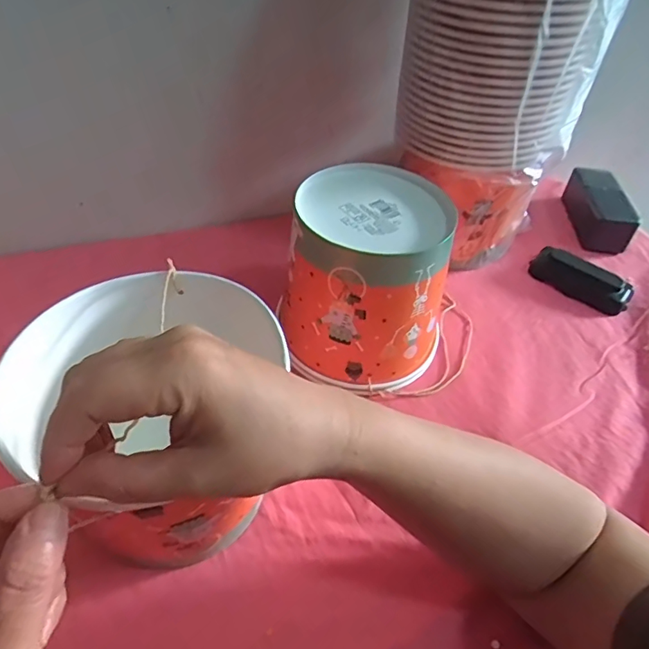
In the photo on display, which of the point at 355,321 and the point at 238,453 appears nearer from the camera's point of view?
the point at 238,453

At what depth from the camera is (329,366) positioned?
0.43 meters

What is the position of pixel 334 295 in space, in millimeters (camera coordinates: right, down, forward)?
(8, -23, 391)

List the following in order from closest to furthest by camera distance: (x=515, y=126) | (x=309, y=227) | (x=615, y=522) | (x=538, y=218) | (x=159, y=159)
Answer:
1. (x=615, y=522)
2. (x=309, y=227)
3. (x=515, y=126)
4. (x=159, y=159)
5. (x=538, y=218)

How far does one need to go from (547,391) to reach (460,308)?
123mm

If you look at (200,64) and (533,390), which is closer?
(533,390)

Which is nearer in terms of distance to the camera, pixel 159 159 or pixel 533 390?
pixel 533 390

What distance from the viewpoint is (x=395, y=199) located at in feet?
1.40

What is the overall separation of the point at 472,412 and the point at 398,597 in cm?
16.8

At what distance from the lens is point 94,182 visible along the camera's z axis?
559mm

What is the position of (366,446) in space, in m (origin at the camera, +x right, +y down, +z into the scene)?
(0.019, 0.054, 0.226)

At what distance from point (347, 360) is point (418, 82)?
0.859 feet

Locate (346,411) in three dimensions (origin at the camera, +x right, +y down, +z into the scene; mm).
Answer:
(10, 39, 227)

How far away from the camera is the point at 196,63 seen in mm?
543

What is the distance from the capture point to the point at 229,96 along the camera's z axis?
1.839ft

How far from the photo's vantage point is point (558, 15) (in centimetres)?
41.3

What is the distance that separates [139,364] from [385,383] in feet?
0.95

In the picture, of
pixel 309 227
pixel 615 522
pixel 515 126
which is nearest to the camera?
pixel 615 522

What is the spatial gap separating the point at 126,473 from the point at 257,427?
0.05 meters

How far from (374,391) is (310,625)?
18.9 centimetres

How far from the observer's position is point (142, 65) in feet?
1.75

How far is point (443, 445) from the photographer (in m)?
0.26

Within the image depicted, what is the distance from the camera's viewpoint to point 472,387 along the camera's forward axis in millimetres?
460
